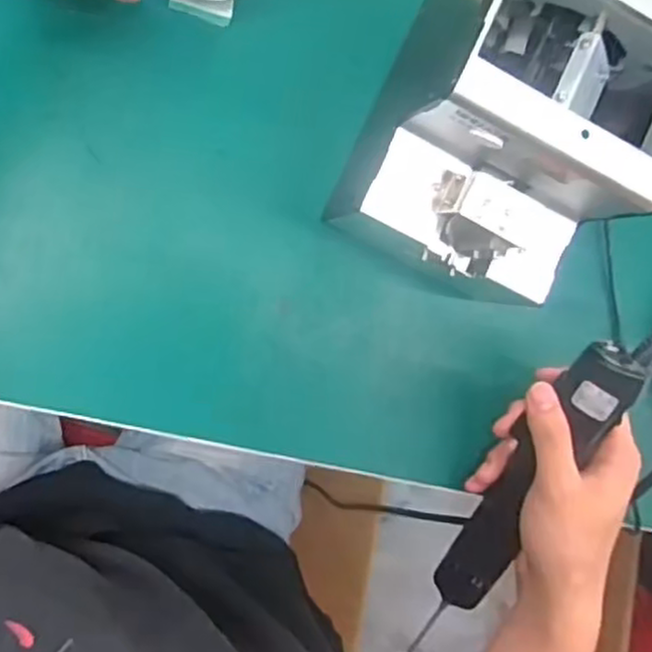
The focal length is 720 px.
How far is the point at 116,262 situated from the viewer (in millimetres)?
442

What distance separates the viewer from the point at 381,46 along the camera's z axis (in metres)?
0.470

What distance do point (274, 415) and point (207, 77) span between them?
221 millimetres

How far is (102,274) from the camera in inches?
17.39

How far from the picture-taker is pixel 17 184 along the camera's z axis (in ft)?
1.375

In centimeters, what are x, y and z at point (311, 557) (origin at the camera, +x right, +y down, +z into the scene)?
(-2.5, 26.4, 88.3)

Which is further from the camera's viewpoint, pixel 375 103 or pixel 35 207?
pixel 375 103

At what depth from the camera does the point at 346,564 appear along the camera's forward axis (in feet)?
2.896

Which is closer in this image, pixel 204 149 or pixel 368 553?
pixel 204 149

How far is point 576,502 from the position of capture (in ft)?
1.433

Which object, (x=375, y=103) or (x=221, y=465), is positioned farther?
(x=221, y=465)

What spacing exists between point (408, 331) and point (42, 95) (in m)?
0.280

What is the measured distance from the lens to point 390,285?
1.582 ft

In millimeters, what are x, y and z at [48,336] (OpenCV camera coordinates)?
(-175, 4, 437)

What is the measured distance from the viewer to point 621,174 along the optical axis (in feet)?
1.190

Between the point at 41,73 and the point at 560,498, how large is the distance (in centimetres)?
39.2

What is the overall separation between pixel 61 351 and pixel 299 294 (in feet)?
0.506

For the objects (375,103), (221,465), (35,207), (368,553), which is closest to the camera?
(35,207)

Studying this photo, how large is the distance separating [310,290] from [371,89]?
0.139 m

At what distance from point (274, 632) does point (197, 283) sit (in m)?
0.208

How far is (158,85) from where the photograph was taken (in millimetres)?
435

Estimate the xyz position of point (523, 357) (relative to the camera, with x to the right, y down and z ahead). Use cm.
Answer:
(13.5, 1.7, 52.9)

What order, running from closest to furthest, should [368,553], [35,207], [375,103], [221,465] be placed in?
[35,207], [375,103], [221,465], [368,553]
